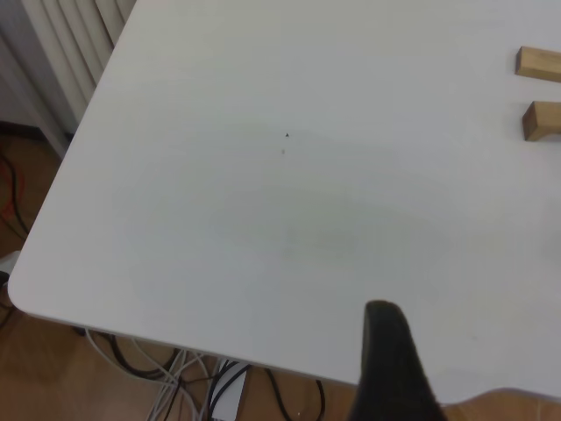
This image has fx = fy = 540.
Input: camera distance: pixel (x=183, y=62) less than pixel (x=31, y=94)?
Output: Yes
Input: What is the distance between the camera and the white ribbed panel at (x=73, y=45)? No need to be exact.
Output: 83 cm
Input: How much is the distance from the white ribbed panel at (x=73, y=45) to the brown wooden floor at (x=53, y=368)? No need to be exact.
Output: 89 cm
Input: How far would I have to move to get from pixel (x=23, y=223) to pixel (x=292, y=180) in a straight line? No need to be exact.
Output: 137 cm
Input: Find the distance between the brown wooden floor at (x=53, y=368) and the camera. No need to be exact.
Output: 138 cm
